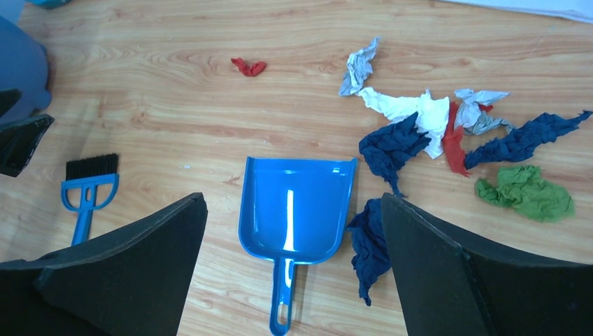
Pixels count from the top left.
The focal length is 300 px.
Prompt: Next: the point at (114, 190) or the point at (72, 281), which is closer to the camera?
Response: point at (72, 281)

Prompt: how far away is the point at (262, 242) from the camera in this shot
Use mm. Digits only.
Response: 339

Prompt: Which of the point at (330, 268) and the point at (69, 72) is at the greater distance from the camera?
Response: point at (69, 72)

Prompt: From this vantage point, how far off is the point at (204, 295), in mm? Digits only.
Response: 351

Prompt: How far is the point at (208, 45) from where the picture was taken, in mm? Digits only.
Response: 438

